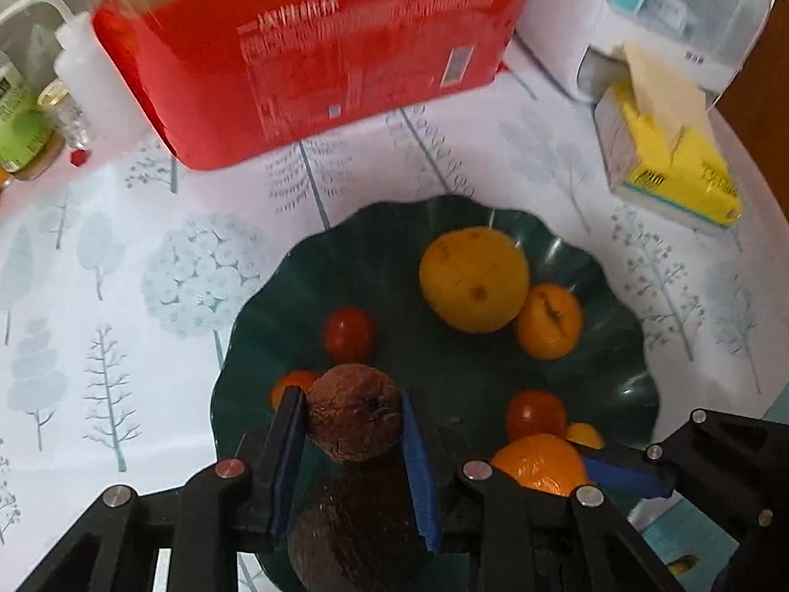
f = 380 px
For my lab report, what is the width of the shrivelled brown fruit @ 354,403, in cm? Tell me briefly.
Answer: The estimated width of the shrivelled brown fruit @ 354,403 is 2.7 cm.
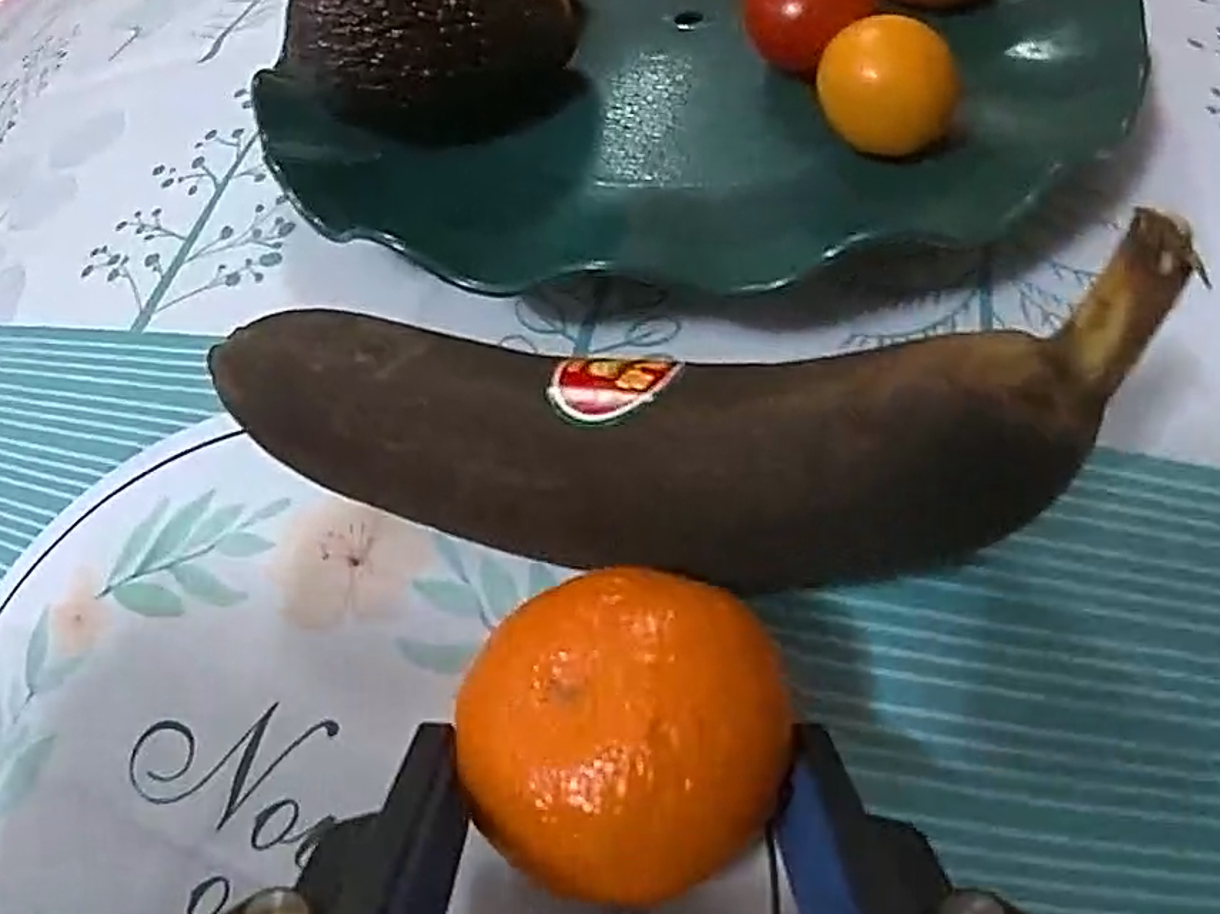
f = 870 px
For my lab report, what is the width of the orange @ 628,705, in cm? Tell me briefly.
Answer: The estimated width of the orange @ 628,705 is 4.3 cm.
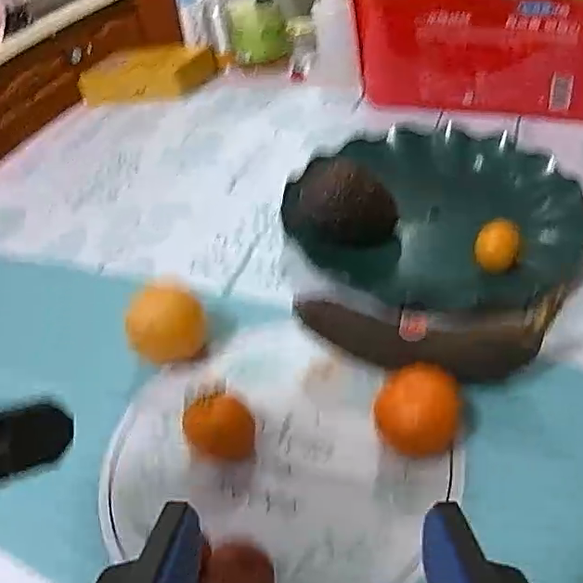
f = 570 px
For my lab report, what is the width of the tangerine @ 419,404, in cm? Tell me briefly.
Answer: The estimated width of the tangerine @ 419,404 is 4.4 cm.
